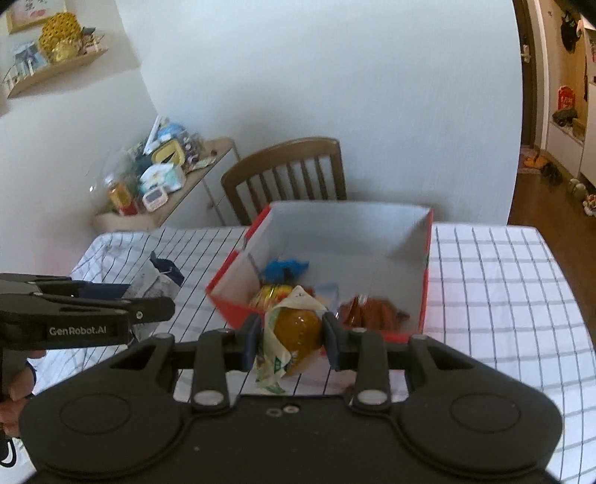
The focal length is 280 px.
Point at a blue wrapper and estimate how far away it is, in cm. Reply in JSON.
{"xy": [287, 267], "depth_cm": 43.2}
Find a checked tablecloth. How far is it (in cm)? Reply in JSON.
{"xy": [503, 279], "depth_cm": 35.6}
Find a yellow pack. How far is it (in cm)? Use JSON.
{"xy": [270, 294], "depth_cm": 39.3}
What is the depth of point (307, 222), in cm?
48.2
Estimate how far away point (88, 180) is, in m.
0.753
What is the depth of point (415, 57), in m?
0.737
